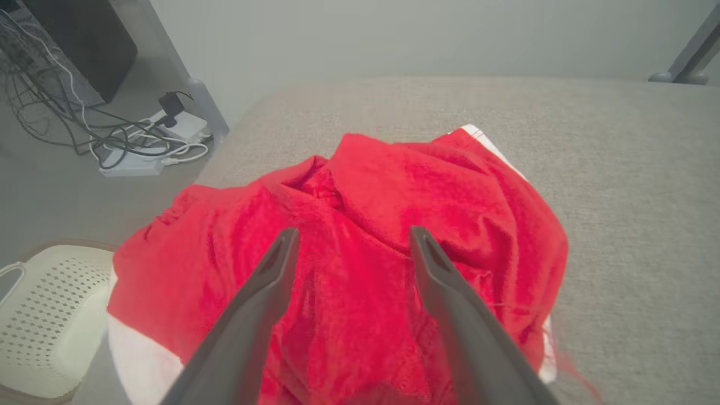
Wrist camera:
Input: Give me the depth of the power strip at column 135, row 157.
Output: It's about 83.6 centimetres away.
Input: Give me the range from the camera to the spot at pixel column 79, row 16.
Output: Its depth is about 101.0 centimetres.
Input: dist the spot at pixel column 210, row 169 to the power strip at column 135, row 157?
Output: Roughly 80.9 centimetres.
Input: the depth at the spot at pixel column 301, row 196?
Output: I'd say 13.5 centimetres.
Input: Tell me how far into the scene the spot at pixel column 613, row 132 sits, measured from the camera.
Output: Its depth is about 21.2 centimetres.
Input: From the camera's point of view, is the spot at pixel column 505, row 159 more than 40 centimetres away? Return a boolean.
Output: false
